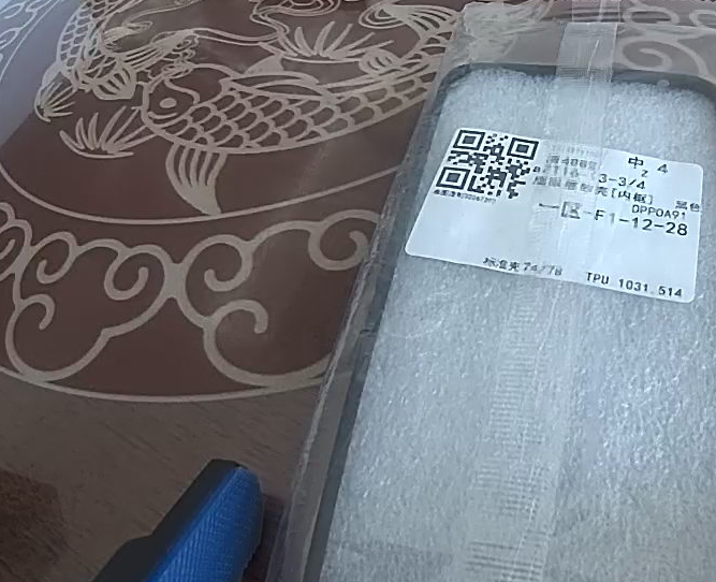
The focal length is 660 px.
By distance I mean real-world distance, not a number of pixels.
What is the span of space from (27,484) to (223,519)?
0.243 ft

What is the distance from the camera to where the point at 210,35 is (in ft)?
0.81

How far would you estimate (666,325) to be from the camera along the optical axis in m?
0.11

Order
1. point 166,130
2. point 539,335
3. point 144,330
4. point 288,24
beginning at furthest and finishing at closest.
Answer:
point 288,24 → point 166,130 → point 144,330 → point 539,335

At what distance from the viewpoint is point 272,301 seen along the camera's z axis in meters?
0.16

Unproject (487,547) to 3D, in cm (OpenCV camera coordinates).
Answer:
(1.8, 3.9, 9.4)

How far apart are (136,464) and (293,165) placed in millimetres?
93

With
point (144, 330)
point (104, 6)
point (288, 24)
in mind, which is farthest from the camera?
point (104, 6)

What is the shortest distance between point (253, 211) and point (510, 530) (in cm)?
11.8

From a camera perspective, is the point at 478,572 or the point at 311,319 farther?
the point at 311,319

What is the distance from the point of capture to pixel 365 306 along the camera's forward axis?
0.418ft

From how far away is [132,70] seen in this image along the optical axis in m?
0.24

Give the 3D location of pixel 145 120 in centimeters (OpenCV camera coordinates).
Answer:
(-7.8, -5.8, 22.1)

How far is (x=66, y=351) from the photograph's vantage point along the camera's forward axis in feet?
0.56

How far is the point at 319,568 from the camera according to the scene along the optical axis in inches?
3.88

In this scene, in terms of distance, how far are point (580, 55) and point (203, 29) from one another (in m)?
0.16

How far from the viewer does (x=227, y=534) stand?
0.361 feet

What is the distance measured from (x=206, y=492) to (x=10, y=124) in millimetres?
211

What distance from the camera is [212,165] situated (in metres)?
0.20

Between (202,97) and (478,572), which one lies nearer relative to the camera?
(478,572)

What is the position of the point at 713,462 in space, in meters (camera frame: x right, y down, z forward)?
(0.056, 0.028, 0.092)

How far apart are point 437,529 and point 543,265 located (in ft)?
0.17

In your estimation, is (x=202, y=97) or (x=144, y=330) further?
(x=202, y=97)
